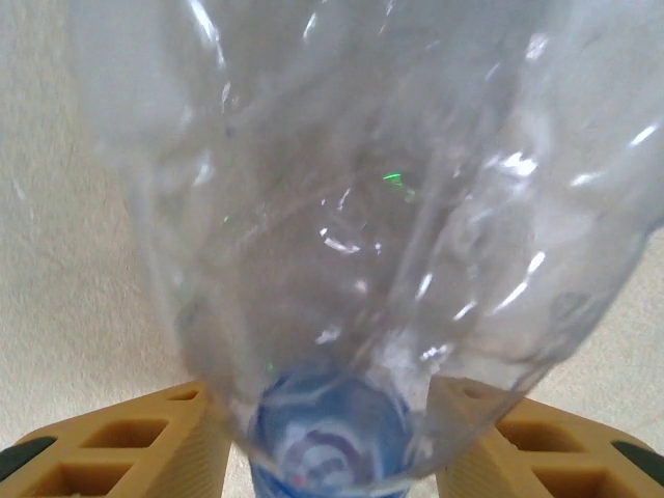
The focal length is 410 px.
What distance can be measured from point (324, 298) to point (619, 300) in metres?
0.07

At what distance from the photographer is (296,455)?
0.08m

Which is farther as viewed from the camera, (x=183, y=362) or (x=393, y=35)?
(x=183, y=362)

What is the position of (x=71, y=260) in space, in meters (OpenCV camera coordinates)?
(-0.051, 0.003, 0.080)

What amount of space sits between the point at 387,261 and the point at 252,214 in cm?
2.9

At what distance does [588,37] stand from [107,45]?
7.8 cm

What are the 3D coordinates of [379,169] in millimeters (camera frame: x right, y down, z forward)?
(9, -14, 76)

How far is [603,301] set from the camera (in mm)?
93

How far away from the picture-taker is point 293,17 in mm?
63

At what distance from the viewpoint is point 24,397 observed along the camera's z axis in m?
0.10

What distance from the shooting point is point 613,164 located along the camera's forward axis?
7.8 cm

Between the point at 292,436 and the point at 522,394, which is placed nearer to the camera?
the point at 292,436

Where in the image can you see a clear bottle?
(363,208)

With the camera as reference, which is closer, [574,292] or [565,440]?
[565,440]

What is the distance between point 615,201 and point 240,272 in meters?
0.08

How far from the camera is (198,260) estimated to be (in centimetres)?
8.2

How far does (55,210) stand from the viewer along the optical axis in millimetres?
75

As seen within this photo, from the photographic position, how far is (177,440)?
6.4 cm
